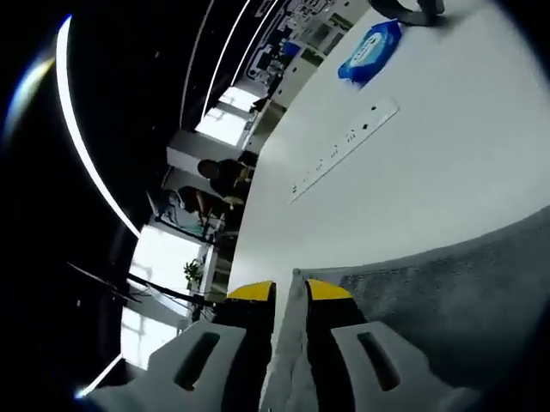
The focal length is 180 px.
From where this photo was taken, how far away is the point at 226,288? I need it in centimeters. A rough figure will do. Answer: 189 cm or so.
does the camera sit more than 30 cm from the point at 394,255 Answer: no
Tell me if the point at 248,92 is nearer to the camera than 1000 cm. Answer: yes
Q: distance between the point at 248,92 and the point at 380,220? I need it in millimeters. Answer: roughly 6867 mm
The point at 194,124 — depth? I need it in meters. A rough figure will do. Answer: 4.68 m, roughly.
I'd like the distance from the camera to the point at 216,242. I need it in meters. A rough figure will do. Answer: 1.94 m or so.
